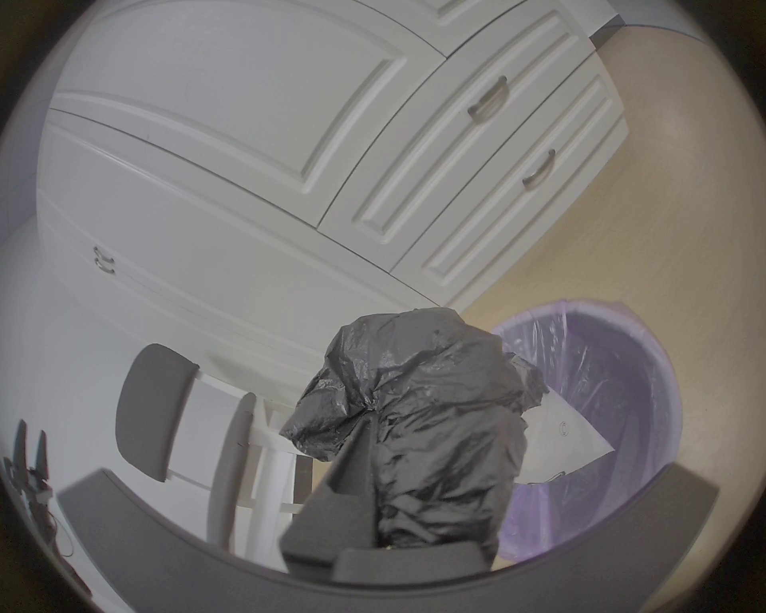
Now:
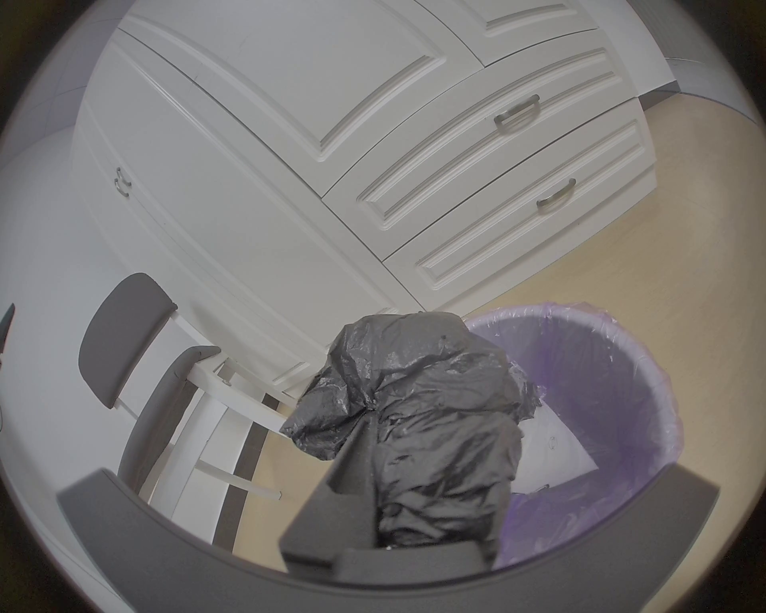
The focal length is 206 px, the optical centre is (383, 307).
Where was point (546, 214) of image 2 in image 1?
[533, 189]
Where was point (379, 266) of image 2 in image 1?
[387, 277]
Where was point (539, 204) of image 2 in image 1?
[525, 182]
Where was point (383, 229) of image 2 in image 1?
[384, 242]
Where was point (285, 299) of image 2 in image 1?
[303, 330]
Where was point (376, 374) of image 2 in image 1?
moved
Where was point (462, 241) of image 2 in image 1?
[461, 234]
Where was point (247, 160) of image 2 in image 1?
[230, 208]
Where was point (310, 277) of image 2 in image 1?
[323, 304]
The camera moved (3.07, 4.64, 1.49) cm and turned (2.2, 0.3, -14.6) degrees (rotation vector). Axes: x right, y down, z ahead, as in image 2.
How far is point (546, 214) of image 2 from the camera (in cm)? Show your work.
Same point in image 1: (533, 189)
Lens distortion: too large to triangulate
Depth ≈ 34.9 cm
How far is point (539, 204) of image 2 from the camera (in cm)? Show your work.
Same point in image 1: (525, 182)
Lens distortion: too large to triangulate
Depth ≈ 33.6 cm
